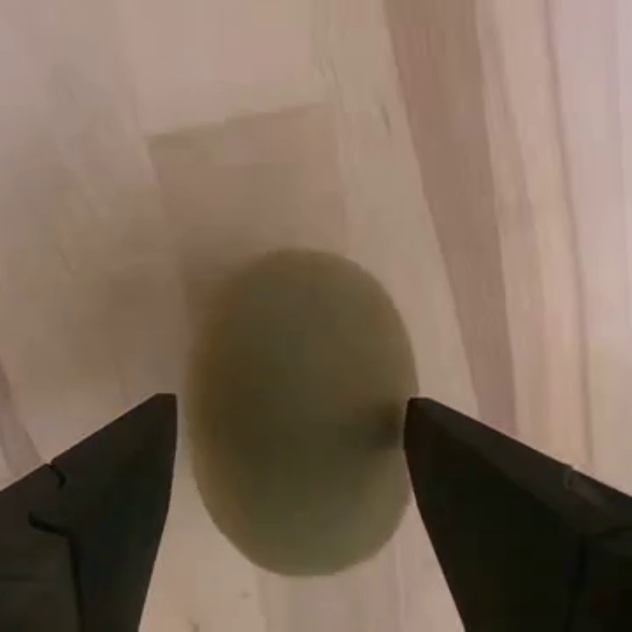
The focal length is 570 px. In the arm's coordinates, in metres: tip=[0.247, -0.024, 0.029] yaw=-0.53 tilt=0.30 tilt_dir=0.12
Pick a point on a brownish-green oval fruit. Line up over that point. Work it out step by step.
Brownish-green oval fruit: pixel (301, 362)
Spot straight below the gripper: (248, 363)
Gap right in the picture ≈ 0.014 m
Gap up in the picture ≈ 0.000 m
Picture right, in the arm's axes = (cos(yaw), sin(yaw)) = (cos(-0.53), sin(-0.53)) = (0.863, -0.506)
Picture up, in the arm's axes = (-sin(yaw), cos(yaw)) = (0.506, 0.863)
Move = gap right * picture right + gap up * picture up = 0.014 * (0.863, -0.506) + 0.000 * (0.506, 0.863) = (0.012, -0.007) m
New position = tip + move = (0.247, -0.024) + (0.012, -0.007) = (0.259, -0.031) m
Distance to move = sqrt(0.012^2 + (-0.007)^2) = 0.014 m
Lined up to begin with (within 0.02 m)? 0.014 < 0.02, so yes
